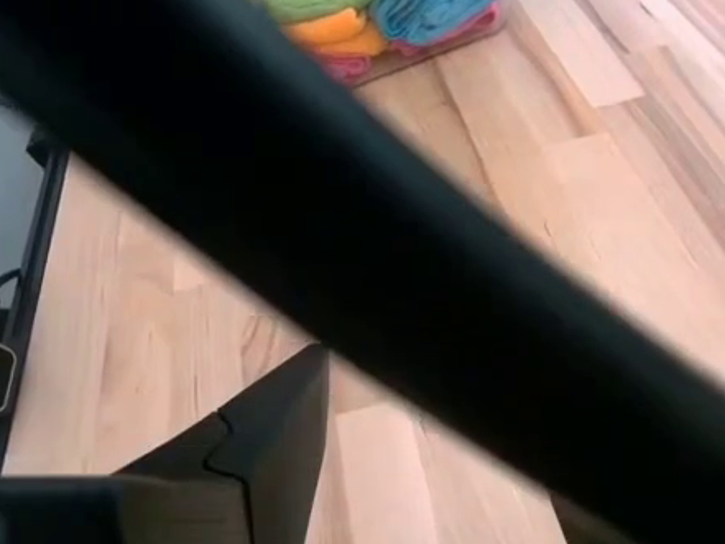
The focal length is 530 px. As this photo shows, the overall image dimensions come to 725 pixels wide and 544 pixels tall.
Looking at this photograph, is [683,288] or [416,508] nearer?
[416,508]

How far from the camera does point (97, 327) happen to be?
364 mm

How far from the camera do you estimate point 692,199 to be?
328 mm

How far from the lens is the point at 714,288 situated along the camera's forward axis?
293 mm

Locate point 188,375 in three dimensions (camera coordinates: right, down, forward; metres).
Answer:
(-0.105, 0.063, 0.329)

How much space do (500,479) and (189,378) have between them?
0.618 ft

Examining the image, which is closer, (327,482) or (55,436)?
(327,482)

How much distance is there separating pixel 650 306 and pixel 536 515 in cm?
13.3

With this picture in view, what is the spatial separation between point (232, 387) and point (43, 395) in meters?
0.13

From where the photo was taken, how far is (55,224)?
430 millimetres

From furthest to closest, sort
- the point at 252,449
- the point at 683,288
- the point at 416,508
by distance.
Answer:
the point at 683,288 > the point at 416,508 > the point at 252,449

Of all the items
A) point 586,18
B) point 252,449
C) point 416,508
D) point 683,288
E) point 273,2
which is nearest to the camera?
point 252,449

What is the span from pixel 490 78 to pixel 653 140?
0.445 feet

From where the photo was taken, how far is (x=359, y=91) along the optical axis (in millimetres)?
451

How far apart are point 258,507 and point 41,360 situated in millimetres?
354

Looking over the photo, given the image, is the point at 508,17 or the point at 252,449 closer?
the point at 252,449

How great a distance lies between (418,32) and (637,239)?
9.44 inches

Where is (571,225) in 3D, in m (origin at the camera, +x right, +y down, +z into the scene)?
(0.133, -0.029, 0.335)

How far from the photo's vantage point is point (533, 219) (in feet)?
1.13

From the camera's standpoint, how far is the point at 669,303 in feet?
0.96

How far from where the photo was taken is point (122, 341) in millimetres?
353

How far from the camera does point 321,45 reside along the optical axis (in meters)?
0.42

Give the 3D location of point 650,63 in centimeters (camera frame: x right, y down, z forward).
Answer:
(22.3, -16.2, 40.3)
